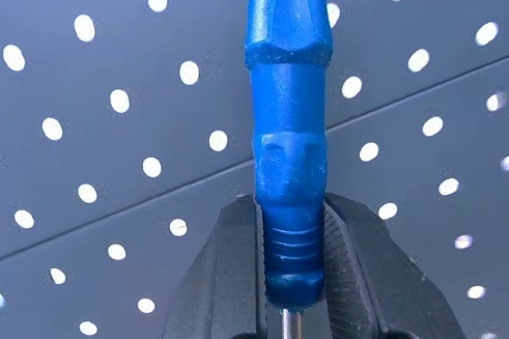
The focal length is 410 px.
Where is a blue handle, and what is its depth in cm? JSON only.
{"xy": [289, 35], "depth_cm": 8.3}
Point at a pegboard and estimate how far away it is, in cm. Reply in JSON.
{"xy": [88, 108], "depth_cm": 13.4}
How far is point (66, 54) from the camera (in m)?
0.13
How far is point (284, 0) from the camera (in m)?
0.08
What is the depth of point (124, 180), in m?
0.14
